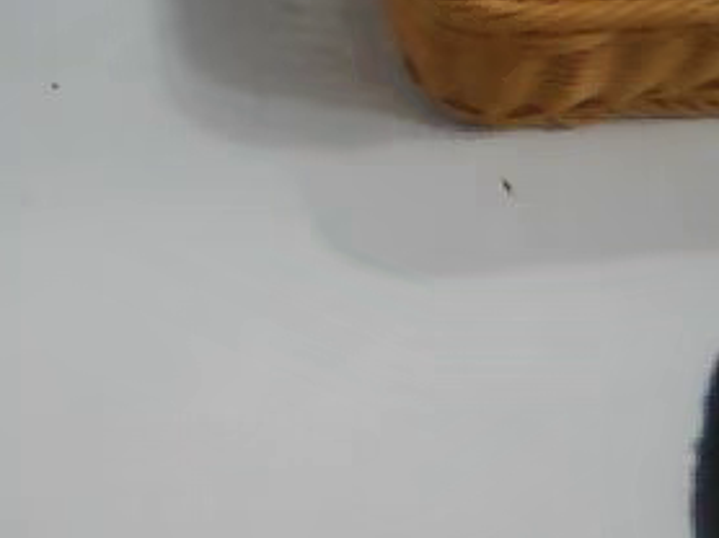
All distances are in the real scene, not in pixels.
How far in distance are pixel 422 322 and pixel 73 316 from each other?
11.1 cm

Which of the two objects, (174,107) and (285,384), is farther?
(174,107)

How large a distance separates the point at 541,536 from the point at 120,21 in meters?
0.244

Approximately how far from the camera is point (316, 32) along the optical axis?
1.652 feet

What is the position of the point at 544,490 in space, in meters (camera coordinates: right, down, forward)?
(0.054, 0.065, 0.404)

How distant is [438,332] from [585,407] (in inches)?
1.99

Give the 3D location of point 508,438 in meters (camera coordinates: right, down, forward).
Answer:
(0.045, 0.051, 0.412)

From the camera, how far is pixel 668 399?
16.79 inches

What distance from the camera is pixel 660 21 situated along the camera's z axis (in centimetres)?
40.4

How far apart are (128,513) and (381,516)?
0.239 feet

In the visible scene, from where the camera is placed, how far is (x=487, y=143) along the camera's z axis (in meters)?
0.475

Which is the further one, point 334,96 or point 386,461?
point 334,96

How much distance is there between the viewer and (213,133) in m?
0.469

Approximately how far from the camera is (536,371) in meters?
0.427

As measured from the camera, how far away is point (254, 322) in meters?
0.426

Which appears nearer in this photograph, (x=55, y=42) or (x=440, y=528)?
(x=440, y=528)

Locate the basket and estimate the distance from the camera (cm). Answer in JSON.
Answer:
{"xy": [712, 3], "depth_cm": 40.1}

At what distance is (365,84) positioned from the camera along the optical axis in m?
0.487
